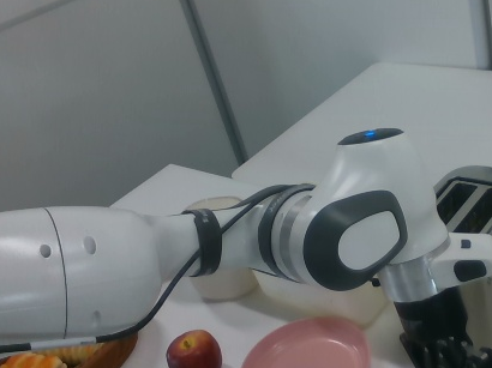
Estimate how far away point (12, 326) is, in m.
0.515
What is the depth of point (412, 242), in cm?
73.4
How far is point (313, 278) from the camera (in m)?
0.678
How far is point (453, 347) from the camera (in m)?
0.784
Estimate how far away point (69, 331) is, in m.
0.546
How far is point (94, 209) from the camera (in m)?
0.576
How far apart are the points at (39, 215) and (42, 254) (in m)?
0.040
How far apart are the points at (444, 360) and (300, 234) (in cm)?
23.8
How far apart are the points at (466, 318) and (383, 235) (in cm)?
16.8
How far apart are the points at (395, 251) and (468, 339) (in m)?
0.152
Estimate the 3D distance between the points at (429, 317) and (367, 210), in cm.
15.8
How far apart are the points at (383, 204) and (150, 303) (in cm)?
23.4
